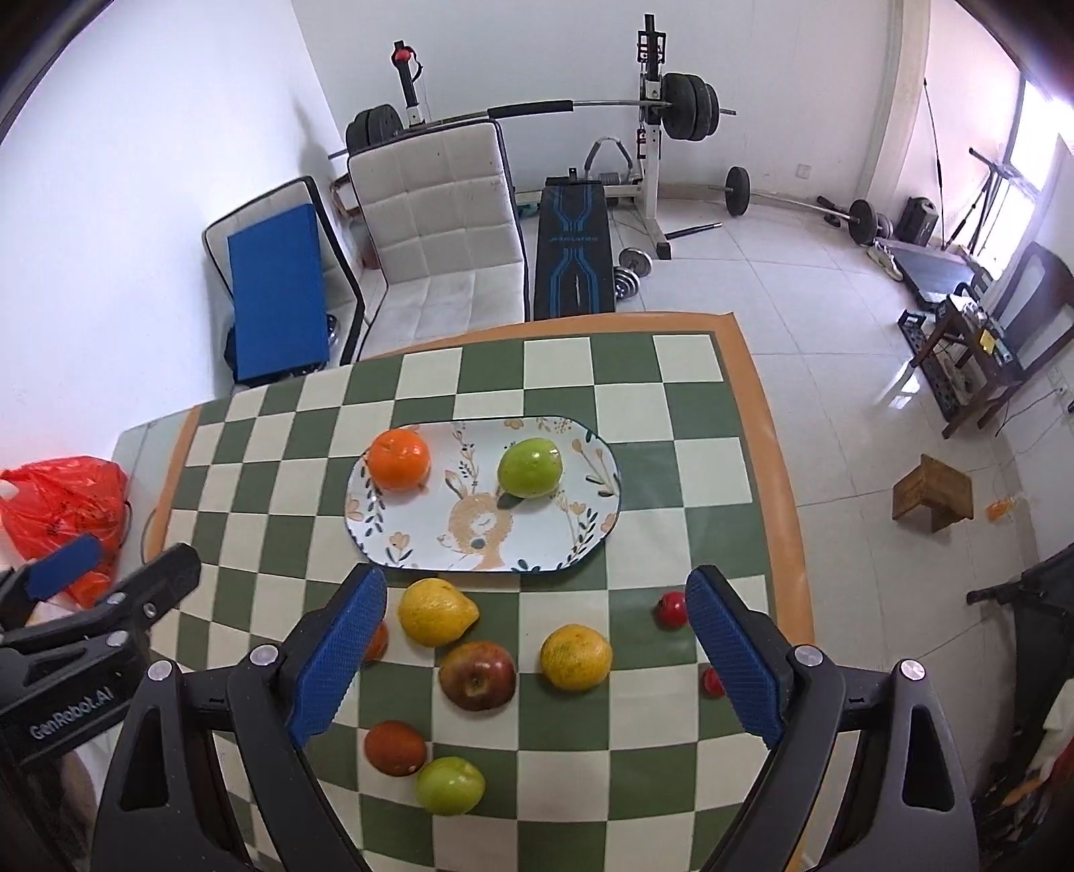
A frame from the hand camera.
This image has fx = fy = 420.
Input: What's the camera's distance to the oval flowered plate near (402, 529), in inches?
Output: 15.9
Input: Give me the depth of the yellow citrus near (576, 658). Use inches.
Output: 11.5
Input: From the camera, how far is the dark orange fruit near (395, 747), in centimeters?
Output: 27.4
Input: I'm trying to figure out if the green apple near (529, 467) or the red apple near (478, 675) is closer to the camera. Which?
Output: red apple
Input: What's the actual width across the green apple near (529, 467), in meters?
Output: 0.061
